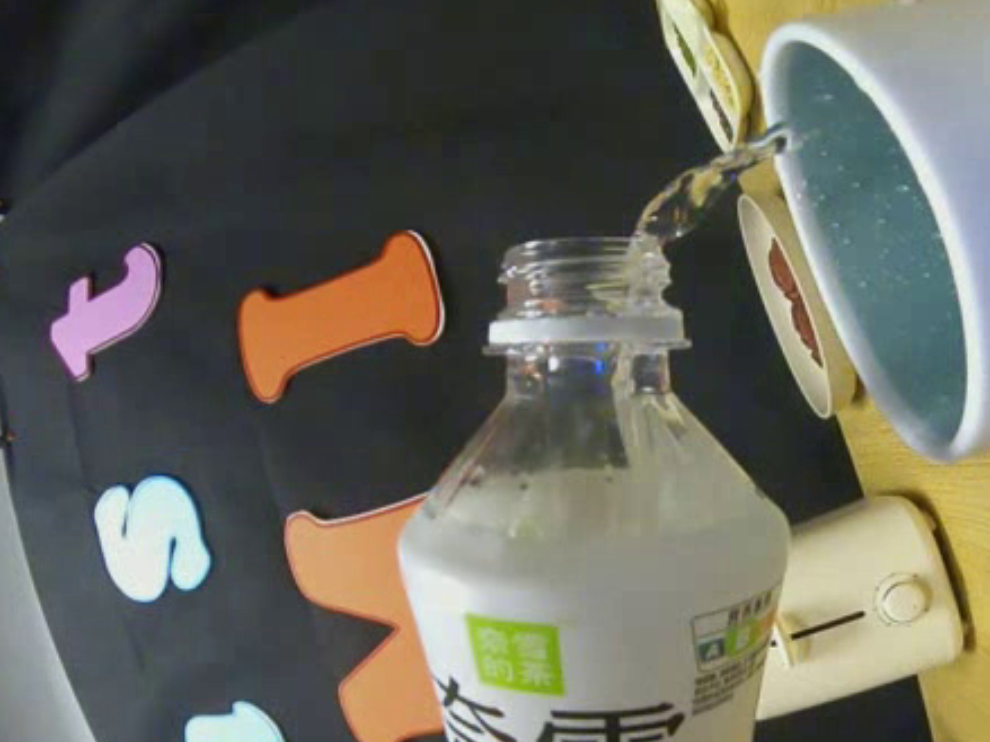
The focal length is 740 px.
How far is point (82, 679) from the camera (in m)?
0.980
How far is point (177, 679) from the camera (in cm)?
88.9
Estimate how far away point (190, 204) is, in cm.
88.2
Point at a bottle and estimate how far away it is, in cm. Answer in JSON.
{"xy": [591, 549], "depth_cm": 8.9}
